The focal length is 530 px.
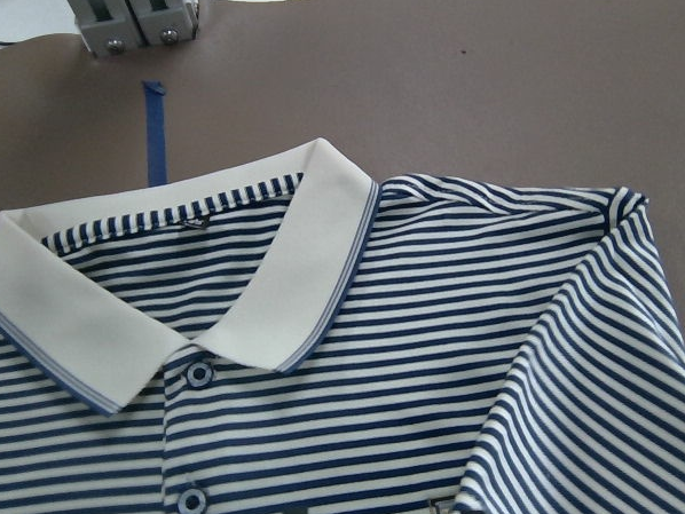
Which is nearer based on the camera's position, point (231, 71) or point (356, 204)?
point (356, 204)

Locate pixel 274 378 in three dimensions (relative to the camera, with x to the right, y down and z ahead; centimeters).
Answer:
(-2.9, 5.2, 22.5)

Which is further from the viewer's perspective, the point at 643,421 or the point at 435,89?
the point at 435,89

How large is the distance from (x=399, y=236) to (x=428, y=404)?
79 mm

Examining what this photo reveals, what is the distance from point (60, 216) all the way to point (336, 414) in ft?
0.537

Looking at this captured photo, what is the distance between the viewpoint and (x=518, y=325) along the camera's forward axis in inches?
9.15

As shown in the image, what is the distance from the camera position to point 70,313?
234mm

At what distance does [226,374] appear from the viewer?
0.225 metres

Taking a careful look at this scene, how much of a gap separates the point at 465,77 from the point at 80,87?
0.753ft

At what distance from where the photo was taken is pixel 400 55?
31.9 centimetres

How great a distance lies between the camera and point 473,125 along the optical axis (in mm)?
291

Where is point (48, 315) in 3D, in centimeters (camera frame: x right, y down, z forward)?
(-13.0, 2.6, 23.3)

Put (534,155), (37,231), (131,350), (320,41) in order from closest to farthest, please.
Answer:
(131,350) < (37,231) < (534,155) < (320,41)

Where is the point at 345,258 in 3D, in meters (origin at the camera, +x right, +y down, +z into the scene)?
(0.001, 0.001, 0.244)

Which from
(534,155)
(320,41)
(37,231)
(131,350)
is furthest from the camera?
(320,41)

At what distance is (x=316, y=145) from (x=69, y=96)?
16.2cm

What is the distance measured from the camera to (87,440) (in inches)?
8.50

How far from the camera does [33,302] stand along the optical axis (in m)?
0.235

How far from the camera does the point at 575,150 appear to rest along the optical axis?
0.280 m

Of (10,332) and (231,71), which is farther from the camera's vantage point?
(231,71)

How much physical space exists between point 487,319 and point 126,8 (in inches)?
10.26

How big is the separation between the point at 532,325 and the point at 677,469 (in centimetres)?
7.3

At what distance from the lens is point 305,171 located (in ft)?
0.856
